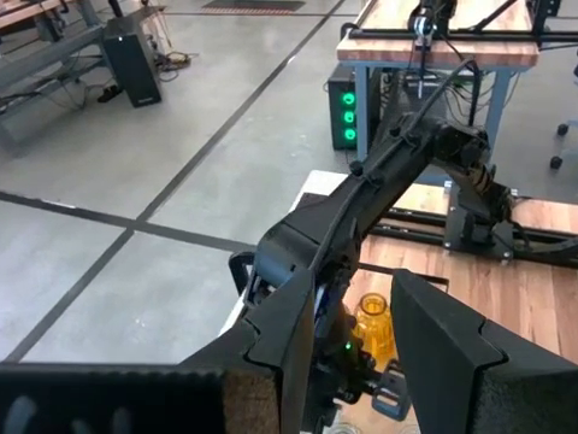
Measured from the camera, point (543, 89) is 2.70 meters away.
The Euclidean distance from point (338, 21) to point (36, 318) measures 4.33 meters.
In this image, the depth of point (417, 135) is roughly 0.38 meters.
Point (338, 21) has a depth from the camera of 4.66 meters.
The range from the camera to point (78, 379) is 0.04 meters.
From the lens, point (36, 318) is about 1.90 meters away.
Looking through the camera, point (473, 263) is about 0.72 meters away.
